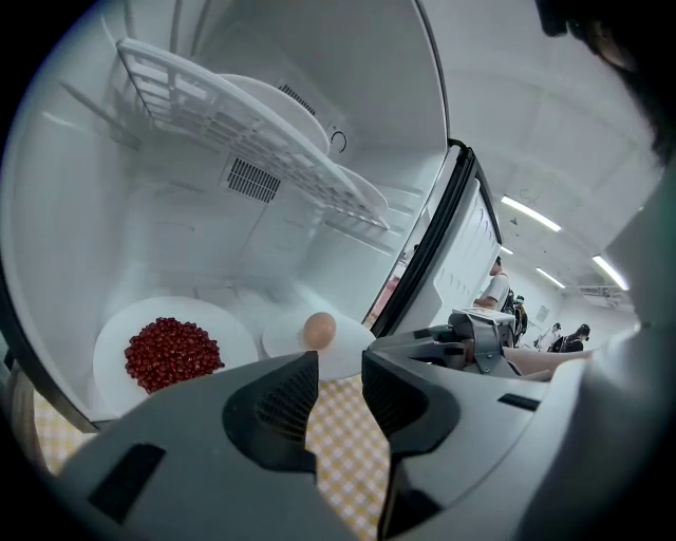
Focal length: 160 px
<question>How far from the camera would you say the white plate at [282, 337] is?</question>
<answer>205 millimeters</answer>
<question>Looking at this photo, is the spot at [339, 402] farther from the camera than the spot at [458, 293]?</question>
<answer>no</answer>
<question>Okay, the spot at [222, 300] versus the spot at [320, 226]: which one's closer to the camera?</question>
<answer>the spot at [222, 300]</answer>
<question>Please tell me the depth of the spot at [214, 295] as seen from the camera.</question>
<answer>210 millimeters</answer>
